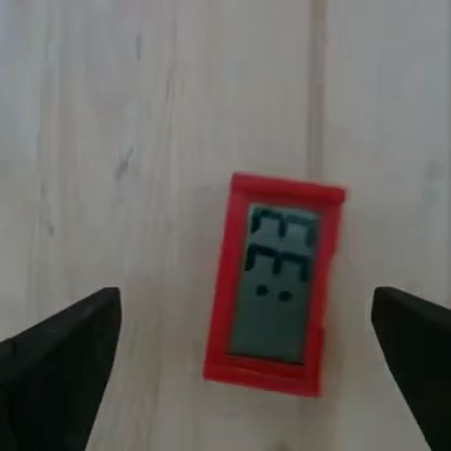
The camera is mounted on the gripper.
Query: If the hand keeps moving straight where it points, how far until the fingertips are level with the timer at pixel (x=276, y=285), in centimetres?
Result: 0.9
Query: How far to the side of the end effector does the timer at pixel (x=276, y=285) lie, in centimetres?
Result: 1.0 to the right
